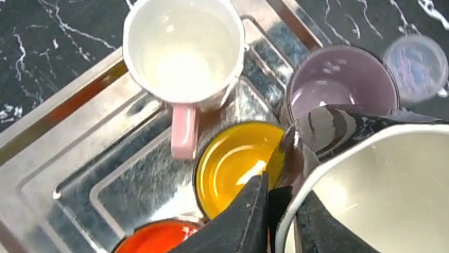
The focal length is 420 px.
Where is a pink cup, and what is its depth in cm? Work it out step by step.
Location: (184, 45)
Edge pixels: (144, 89), (244, 36)
Span in the image = sqrt((244 - 144)**2 + (89 - 36)**2) = 113 px
Real span ~ 7.7 cm
Distance = focal length * real span / span in the image = 420 * 7.7 / 113 = 28.6 cm
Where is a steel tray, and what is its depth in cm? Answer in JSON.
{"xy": [83, 170], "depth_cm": 36.8}
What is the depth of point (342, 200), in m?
0.177
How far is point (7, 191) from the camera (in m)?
0.357
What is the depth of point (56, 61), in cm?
37.9
